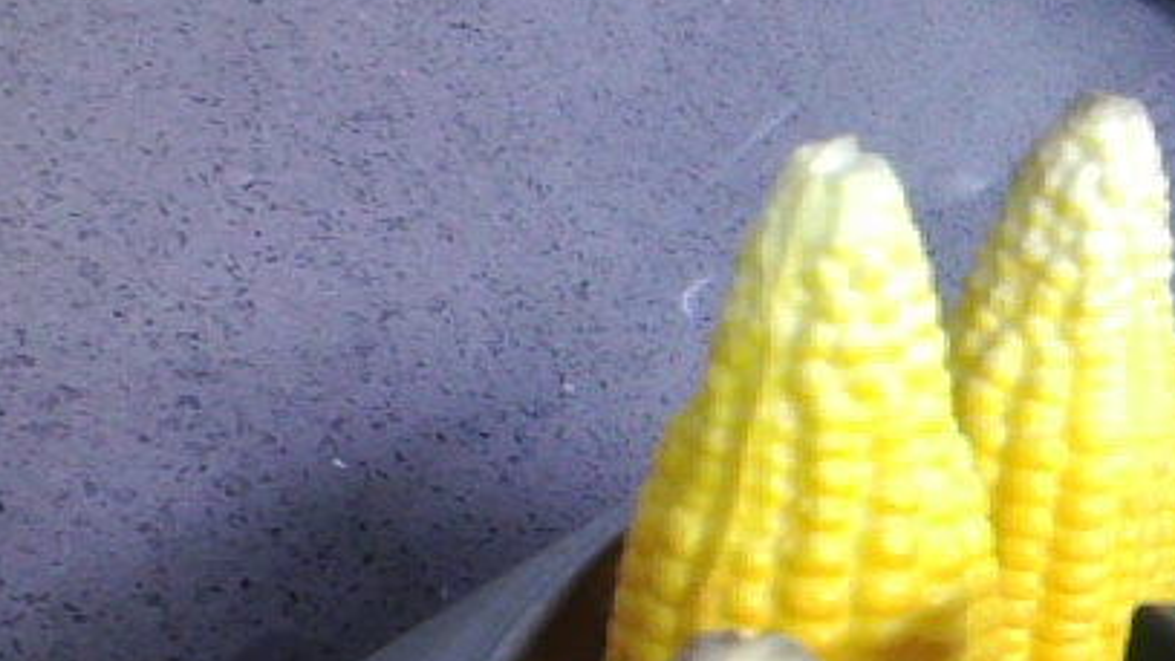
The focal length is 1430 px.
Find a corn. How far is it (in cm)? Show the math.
Position in the image: (809, 509)
Edges: (610, 623), (997, 623)
Span in the image = 997 − 610 = 387 px
Real span ≈ 4.0 cm
Distance = focal length × real span ÷ span in the image = 1430 × 4.0 ÷ 387 = 14.8 cm
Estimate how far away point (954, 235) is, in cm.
51.5
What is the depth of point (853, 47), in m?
0.546
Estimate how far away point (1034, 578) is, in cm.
16.8
